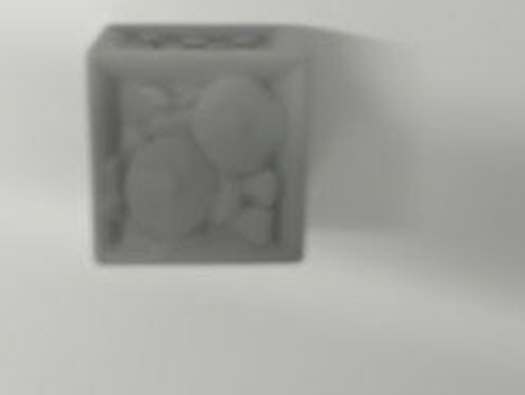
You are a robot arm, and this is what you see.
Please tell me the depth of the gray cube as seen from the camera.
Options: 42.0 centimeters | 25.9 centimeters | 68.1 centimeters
25.9 centimeters

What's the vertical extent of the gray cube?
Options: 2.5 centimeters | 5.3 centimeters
5.3 centimeters

